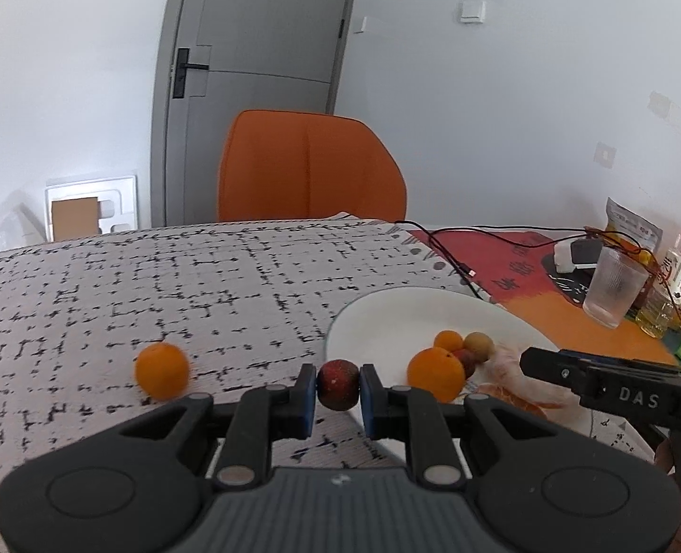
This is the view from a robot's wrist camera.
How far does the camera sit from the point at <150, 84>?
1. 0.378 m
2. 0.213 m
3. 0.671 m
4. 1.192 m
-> 4
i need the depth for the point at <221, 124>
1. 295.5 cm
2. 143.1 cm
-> 2
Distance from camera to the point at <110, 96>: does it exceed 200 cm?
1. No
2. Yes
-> 1
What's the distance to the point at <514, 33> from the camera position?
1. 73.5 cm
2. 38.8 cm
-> 1
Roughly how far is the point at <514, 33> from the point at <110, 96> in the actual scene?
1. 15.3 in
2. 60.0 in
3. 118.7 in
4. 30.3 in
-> 2
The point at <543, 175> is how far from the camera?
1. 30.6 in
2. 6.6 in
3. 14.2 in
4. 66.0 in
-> 1
